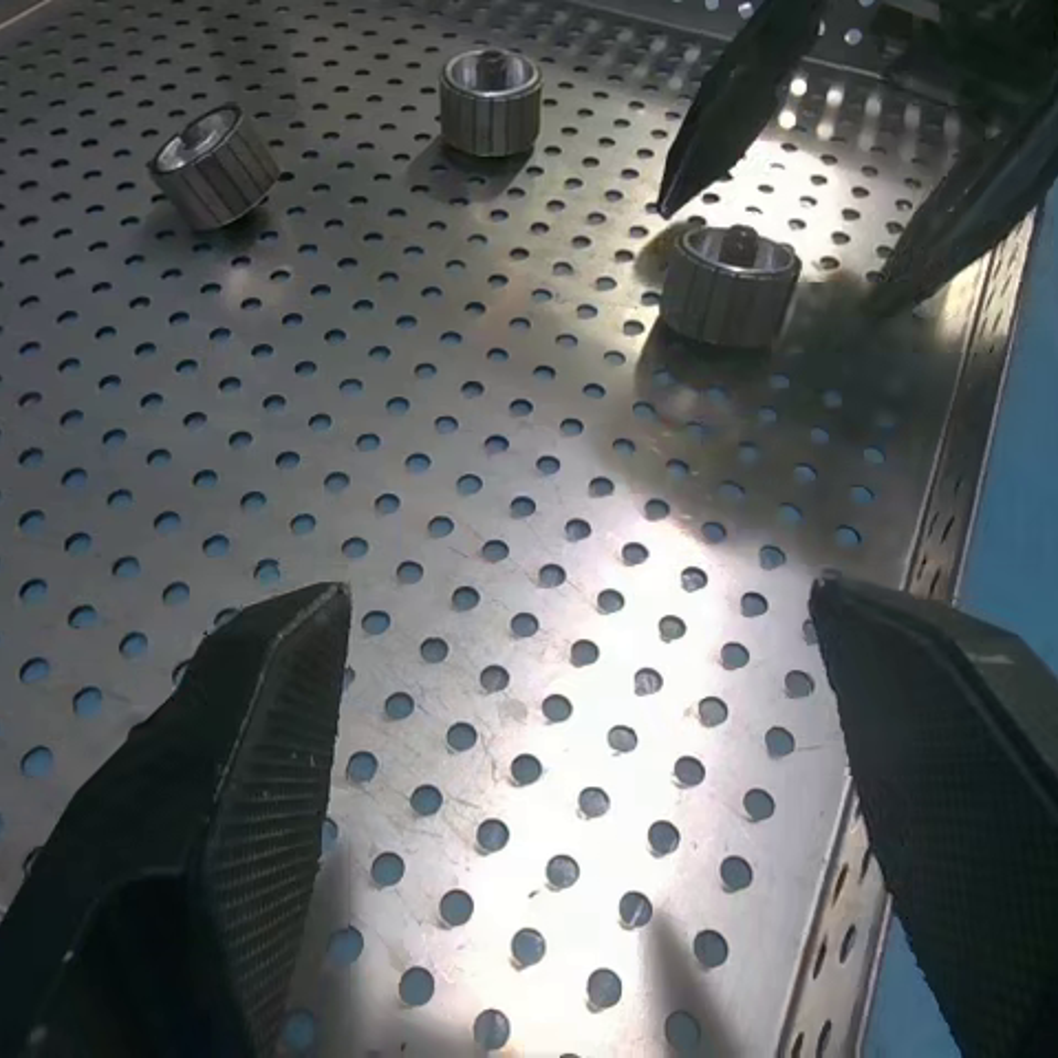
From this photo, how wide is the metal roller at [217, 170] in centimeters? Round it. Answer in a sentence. To grasp the metal roller at [217, 170], the gripper must open about 3 centimeters.
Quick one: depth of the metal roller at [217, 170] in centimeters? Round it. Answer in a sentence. In camera coordinates, the metal roller at [217, 170] has a depth of 26 centimeters.
